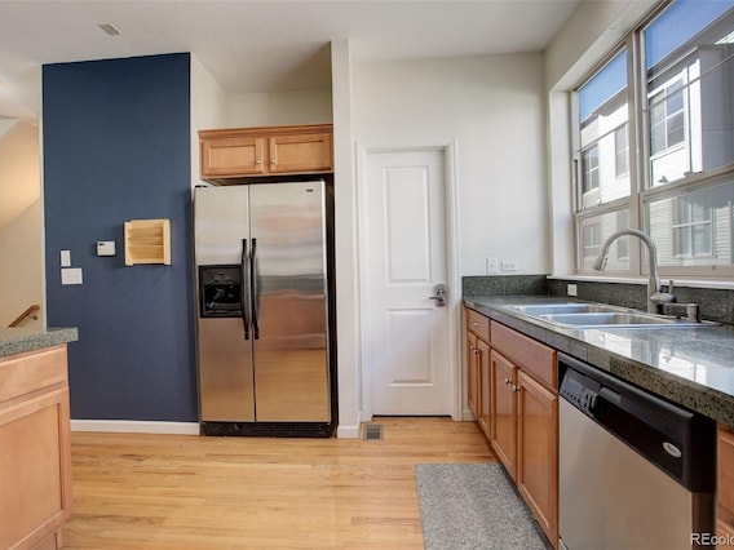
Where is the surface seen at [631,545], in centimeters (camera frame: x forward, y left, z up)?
(95, -67, -68)

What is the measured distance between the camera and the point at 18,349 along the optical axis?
131 centimetres

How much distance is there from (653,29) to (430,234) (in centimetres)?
170

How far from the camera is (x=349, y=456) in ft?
7.67

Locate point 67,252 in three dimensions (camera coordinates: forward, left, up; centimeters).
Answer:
(281, 229, 17)

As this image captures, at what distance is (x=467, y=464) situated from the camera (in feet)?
7.22

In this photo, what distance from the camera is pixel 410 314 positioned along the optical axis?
9.63 ft

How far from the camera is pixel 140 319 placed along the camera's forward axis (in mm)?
2772

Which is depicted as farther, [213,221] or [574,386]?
[213,221]

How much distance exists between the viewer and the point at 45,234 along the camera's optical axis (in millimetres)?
2813

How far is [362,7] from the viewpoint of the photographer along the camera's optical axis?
2281mm

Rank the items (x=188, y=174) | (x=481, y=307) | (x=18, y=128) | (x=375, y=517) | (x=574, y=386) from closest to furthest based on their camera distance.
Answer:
(x=574, y=386) < (x=375, y=517) < (x=481, y=307) < (x=188, y=174) < (x=18, y=128)

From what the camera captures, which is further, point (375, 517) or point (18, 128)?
point (18, 128)

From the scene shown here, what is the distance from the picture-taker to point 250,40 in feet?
8.44

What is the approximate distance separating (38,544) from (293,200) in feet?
6.89

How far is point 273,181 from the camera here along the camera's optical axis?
9.74ft

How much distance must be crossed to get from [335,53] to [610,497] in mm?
2851

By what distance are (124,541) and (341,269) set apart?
182 cm

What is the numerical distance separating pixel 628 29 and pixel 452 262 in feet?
5.56

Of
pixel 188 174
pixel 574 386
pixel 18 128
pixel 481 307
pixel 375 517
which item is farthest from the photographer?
pixel 18 128

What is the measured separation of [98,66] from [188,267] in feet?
5.54

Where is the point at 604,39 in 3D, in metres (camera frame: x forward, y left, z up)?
(2.19, -1.38, 1.37)
